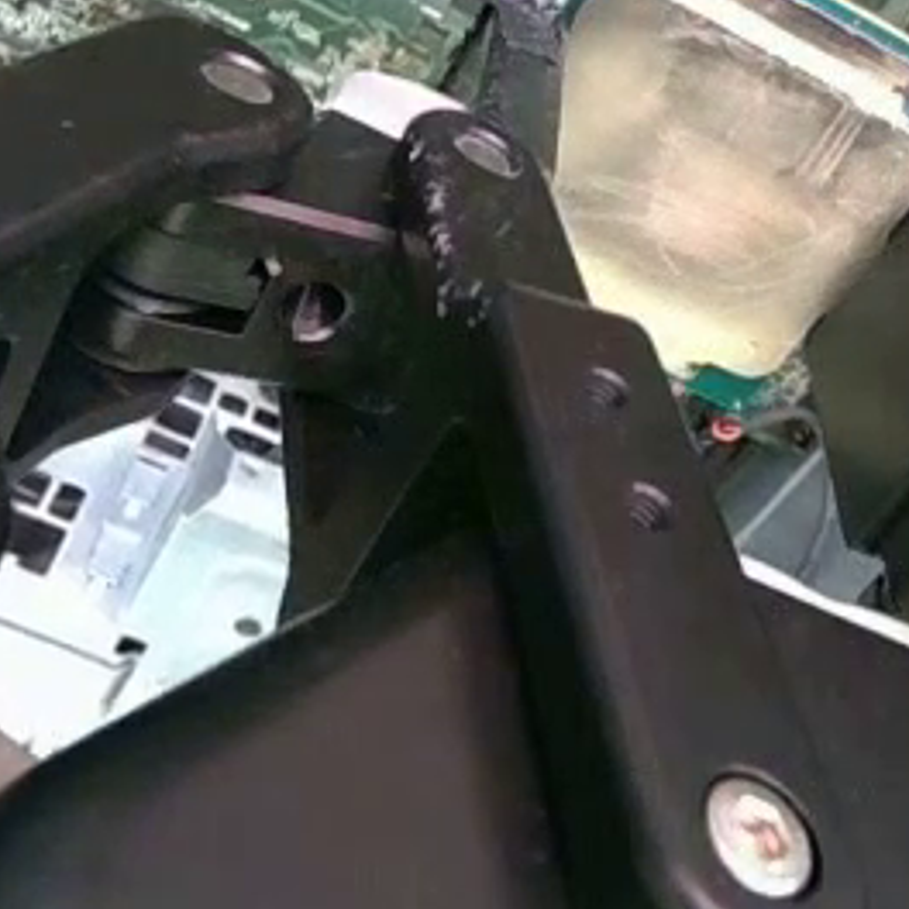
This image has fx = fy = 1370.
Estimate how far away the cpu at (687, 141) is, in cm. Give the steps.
Physical size ≈ 4.0 cm
Edge pixels: (563, 67), (873, 253)
Size in the image = √((873 - 563)² + (253 - 67)²) = 362 px
Distance = focal length × physical size / size in the image = 1370 × 4.0 / 362 = 15.1 cm
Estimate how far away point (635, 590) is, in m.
0.072
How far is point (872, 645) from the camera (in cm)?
8.9
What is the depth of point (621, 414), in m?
0.085
